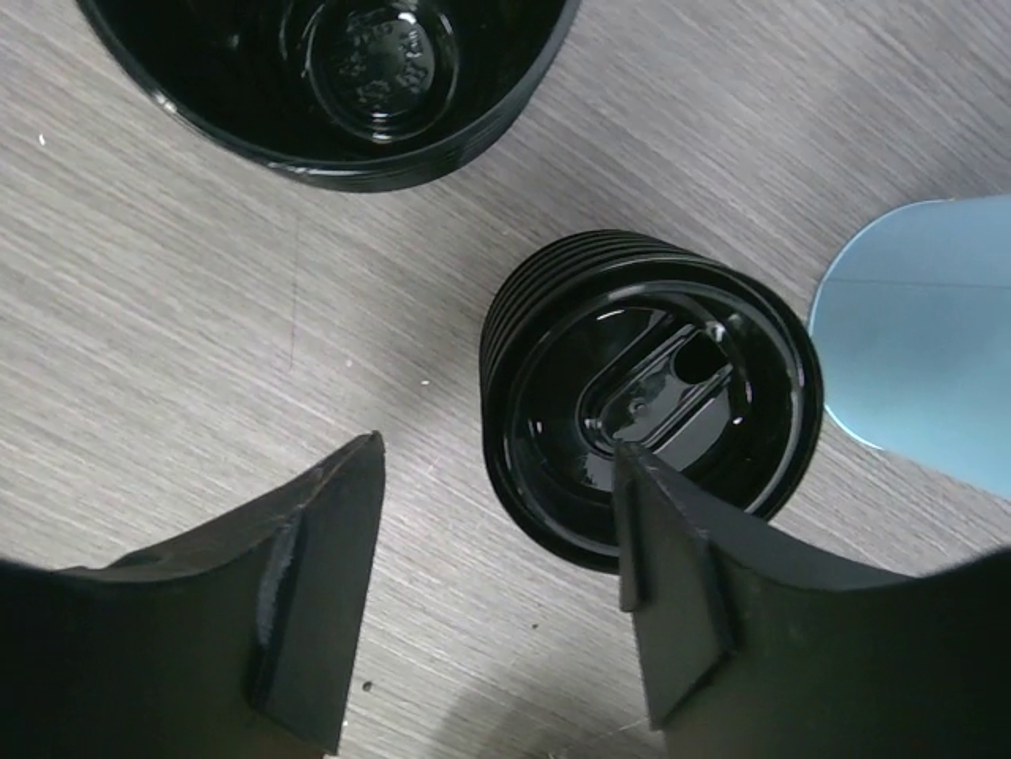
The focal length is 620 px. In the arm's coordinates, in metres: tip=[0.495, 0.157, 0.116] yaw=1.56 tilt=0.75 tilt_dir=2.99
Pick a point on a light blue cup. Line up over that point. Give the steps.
Light blue cup: at (932, 340)
Going straight down, the gripper lands at: (490, 439)
Error right in the image ≈ 0.143 m
Error up in the image ≈ 0.024 m
Image right, in the arm's axes = (cos(yaw), sin(yaw)) = (cos(1.56), sin(1.56)) = (0.011, 1.000)
Image up, in the arm's axes = (-sin(yaw), cos(yaw)) = (-1.000, 0.011)
Move = error right × image right + error up × image up = 0.143 × (0.011, 1.000) + 0.024 × (-1.000, 0.011) = (-0.022, 0.143) m
Target = tip + move = (0.495, 0.157) + (-0.022, 0.143) = (0.473, 0.300) m
Length of the move = √((-0.022)² + 0.143²) = 0.145 m
Lined up already (within 0.02 m)? 0.145 ≥ 0.02, so no
